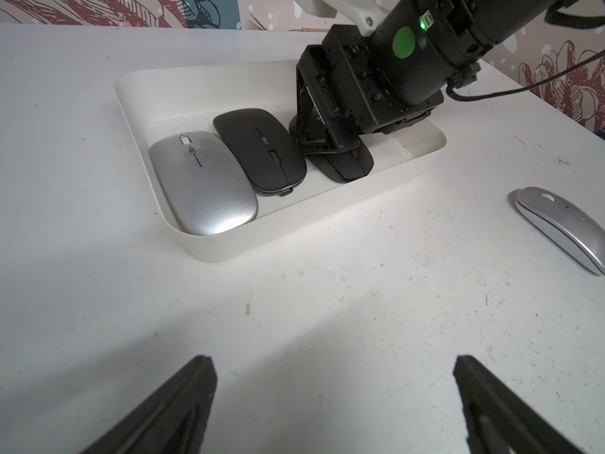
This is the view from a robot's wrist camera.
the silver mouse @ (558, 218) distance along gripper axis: 7 inches
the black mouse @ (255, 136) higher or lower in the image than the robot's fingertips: higher
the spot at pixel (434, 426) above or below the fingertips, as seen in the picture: below
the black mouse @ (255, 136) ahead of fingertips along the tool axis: 7 inches
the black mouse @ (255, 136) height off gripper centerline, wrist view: up by 2 inches
